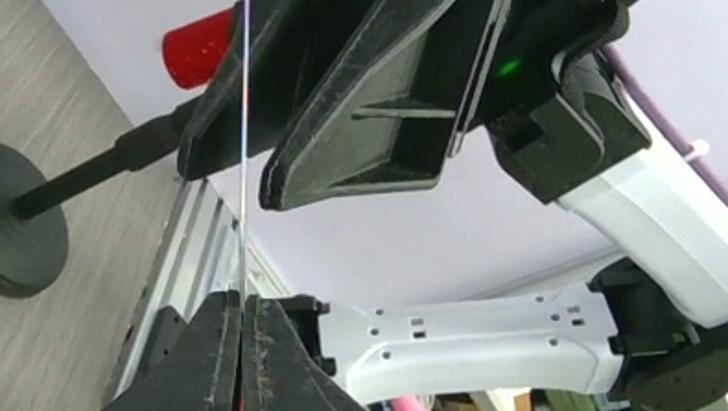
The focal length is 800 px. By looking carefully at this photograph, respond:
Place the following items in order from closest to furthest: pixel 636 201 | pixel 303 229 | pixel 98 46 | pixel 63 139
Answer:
pixel 636 201 → pixel 63 139 → pixel 98 46 → pixel 303 229

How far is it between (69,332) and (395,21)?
411 millimetres

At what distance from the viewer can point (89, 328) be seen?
1.833 feet

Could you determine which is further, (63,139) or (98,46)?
(98,46)

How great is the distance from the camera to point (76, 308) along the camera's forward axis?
1.820 ft

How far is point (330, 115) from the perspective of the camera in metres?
0.200

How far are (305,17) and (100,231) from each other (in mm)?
439

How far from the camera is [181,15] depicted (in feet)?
2.386

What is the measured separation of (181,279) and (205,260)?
59mm

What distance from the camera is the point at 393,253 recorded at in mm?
885

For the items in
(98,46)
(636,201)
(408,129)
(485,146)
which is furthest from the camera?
(485,146)

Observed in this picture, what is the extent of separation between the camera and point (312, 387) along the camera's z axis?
95mm

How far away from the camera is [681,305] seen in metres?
0.499

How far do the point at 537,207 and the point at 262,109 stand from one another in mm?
657

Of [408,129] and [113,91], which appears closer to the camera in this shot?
[408,129]

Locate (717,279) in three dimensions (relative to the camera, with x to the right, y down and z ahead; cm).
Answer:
(19.7, 4.2, 47.9)

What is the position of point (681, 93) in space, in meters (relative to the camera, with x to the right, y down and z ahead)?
(0.289, -0.104, 0.784)

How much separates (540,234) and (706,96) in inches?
7.99

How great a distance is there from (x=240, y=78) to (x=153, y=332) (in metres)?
0.462

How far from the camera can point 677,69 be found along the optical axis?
0.771 meters

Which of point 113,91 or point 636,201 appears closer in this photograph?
point 636,201

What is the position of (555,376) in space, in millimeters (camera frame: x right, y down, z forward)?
(121, 110, 534)

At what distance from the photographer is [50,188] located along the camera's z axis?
1.616 feet
